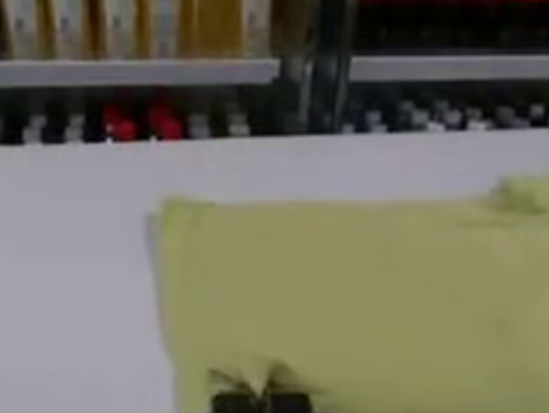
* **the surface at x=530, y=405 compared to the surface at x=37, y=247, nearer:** the surface at x=530, y=405
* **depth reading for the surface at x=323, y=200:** 56.1 cm
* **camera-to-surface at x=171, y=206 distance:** 52.8 cm
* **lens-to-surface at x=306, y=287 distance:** 45.6 cm
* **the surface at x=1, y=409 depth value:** 33.6 cm
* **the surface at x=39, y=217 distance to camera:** 51.0 cm
